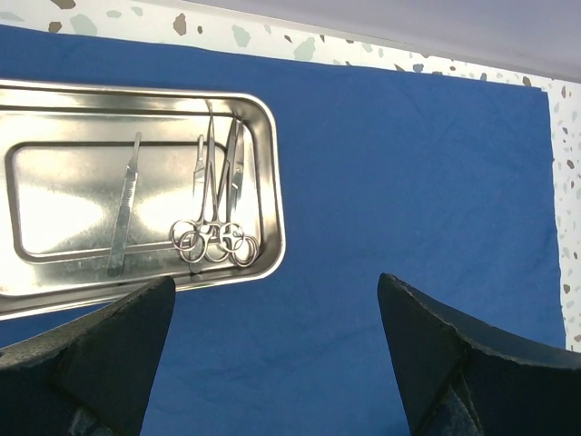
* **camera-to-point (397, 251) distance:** 41.9cm
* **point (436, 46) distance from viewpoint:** 45.9cm
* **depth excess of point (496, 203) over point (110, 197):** 19.2cm
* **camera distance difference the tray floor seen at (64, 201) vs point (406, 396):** 16.9cm
